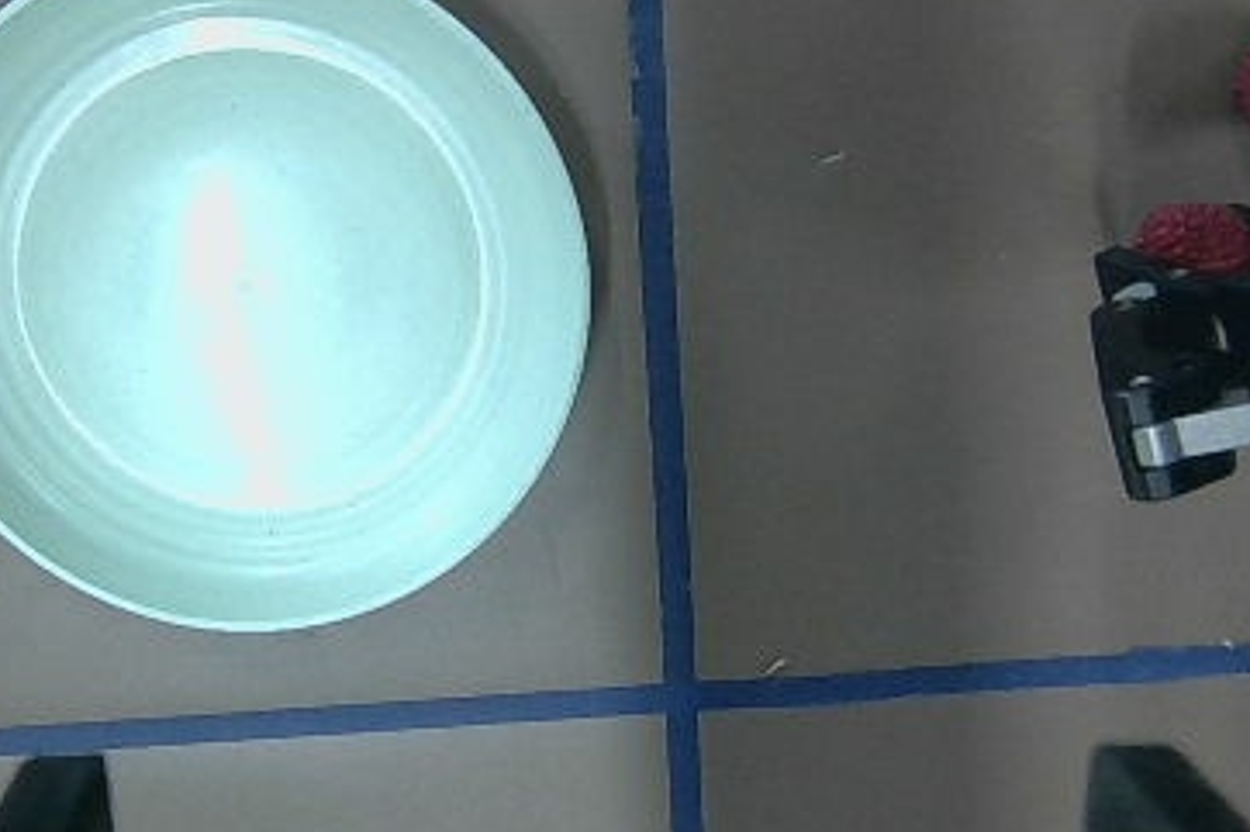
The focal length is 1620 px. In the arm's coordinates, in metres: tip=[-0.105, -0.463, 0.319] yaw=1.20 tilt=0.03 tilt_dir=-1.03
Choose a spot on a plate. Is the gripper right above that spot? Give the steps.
Plate: at (239, 267)
Going straight down, the gripper lands at: (564, 287)
Error right in the image ≈ -0.092 m
Error up in the image ≈ 0.005 m
Image right, in the arm's axes = (cos(yaw), sin(yaw)) = (cos(1.20), sin(1.20)) = (0.362, 0.932)
Image up, in the arm's axes = (-sin(yaw), cos(yaw)) = (-0.932, 0.362)
Move = error right × image right + error up × image up = -0.092 × (0.362, 0.932) + 0.005 × (-0.932, 0.362) = (-0.038, -0.084) m
Target = tip + move = (-0.105, -0.463) + (-0.038, -0.084) = (-0.143, -0.547) m
Distance to move = √((-0.038)² + (-0.084)²) = 0.092 m
Lined up (within 0.02 m)? 0.092 ≥ 0.02, so no
